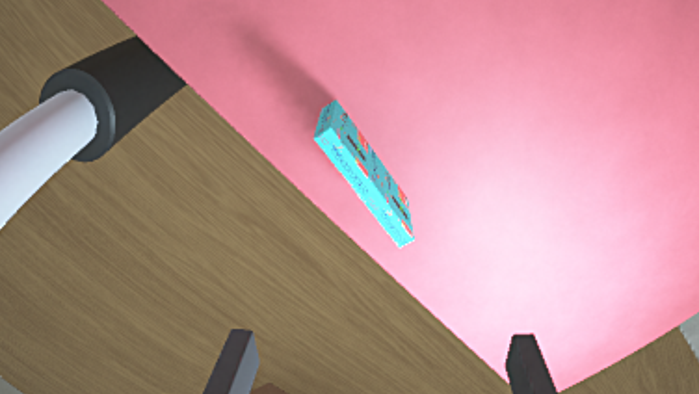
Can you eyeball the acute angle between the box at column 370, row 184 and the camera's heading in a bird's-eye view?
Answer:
38 deg.
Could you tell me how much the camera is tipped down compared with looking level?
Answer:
59 deg.
